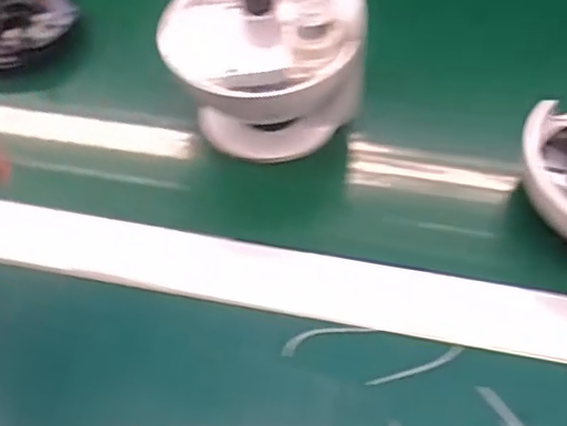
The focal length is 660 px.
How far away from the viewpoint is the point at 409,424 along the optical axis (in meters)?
0.329

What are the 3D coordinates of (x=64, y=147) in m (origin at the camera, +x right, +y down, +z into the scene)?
(-0.133, -0.040, 0.399)

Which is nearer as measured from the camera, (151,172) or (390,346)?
(390,346)

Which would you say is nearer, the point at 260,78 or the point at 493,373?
the point at 493,373

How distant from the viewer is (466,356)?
0.347 meters

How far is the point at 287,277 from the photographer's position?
0.421 metres

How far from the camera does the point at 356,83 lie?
0.424 m

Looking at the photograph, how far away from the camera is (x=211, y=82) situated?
0.390 m

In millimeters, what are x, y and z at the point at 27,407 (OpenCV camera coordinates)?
(-142, 108, 363)

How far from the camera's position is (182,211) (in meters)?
0.466

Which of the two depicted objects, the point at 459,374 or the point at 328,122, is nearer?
the point at 459,374

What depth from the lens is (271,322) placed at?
36.2cm

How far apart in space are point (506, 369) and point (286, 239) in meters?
0.189

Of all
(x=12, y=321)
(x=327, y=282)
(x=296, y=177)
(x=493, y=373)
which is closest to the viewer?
(x=493, y=373)

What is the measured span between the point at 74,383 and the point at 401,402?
17.7 centimetres

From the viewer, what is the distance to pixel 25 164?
0.386 metres

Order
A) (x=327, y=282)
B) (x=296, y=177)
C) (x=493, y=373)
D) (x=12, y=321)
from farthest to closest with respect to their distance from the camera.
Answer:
(x=296, y=177), (x=327, y=282), (x=12, y=321), (x=493, y=373)

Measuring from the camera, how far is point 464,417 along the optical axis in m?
0.328

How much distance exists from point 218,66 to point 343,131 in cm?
10.7

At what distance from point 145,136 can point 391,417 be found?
235 millimetres

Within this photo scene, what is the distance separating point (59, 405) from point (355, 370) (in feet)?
0.533

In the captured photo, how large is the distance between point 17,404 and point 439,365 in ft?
0.764

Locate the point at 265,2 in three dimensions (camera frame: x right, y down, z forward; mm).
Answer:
(-11, -126, 393)
